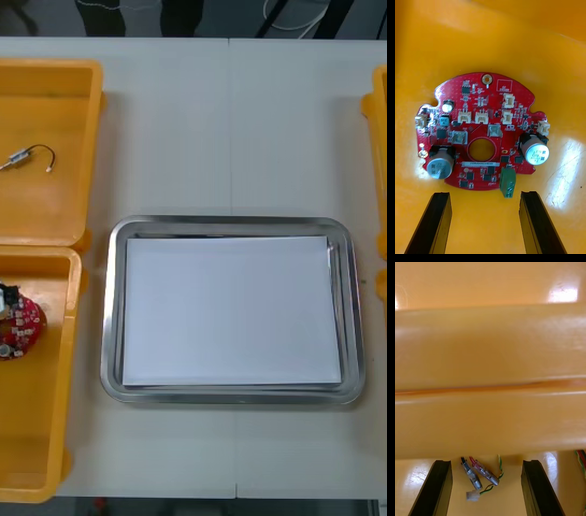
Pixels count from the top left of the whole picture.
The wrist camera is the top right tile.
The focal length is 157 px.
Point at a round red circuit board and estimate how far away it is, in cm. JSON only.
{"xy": [480, 135], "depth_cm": 11.0}
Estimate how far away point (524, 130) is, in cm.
11.0
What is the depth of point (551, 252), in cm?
6.4
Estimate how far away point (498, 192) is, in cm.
12.9
